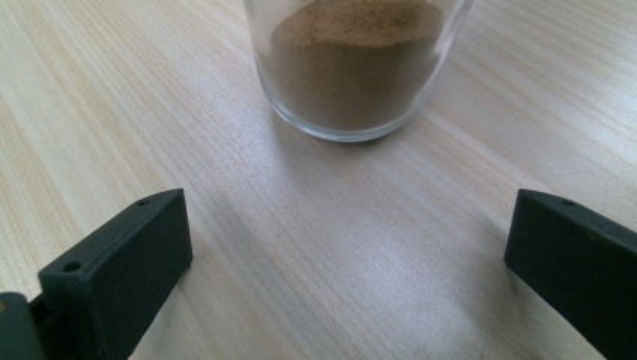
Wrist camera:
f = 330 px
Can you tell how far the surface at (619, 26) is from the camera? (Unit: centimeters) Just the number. 18.8
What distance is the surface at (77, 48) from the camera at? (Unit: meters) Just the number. 0.179
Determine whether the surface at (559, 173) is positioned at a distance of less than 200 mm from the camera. yes
